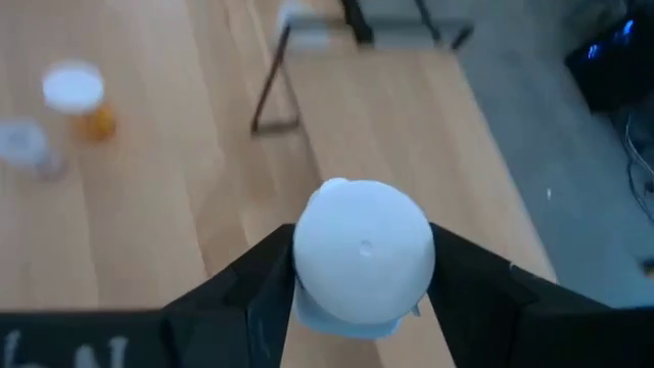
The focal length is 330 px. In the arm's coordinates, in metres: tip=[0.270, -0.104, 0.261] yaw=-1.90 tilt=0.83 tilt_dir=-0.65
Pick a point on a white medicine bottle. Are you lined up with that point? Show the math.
White medicine bottle: at (363, 254)
Going straight down, the gripper lands at: (357, 237)
Error right in the image ≈ -0.007 m
Error up in the image ≈ -0.010 m
Image right, in the arm's axes = (cos(yaw), sin(yaw)) = (cos(-1.90), sin(-1.90)) = (-0.323, -0.946)
Image up, in the arm's axes = (-sin(yaw), cos(yaw)) = (0.946, -0.323)
Move = error right × image right + error up × image up = -0.007 × (-0.323, -0.946) + (-0.010) × (0.946, -0.323) = (-0.007, 0.010) m
New position = tip + move = (0.270, -0.104) + (-0.007, 0.010) = (0.263, -0.094) m
Distance to move = √((-0.007)² + 0.010²) = 0.012 m
Lined up (within 0.02 m)? 0.012 < 0.02, so yes
